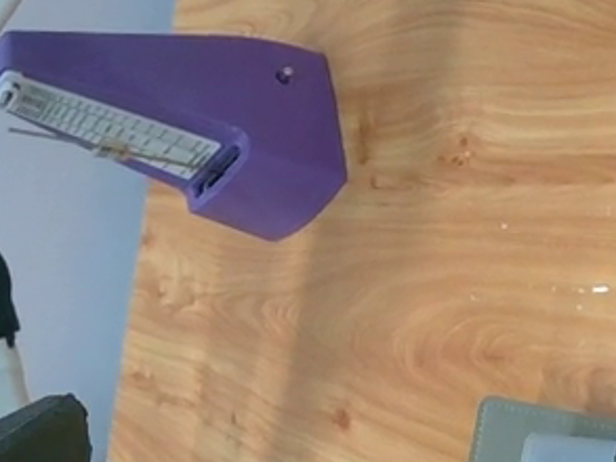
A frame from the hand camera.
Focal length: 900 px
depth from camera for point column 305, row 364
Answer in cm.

57.3 cm

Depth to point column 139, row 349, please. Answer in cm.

79.2 cm

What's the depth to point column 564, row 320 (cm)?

40.1 cm

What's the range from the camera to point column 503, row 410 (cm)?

35.9 cm

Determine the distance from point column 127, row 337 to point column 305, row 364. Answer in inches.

11.6 in

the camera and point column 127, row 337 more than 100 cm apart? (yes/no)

no

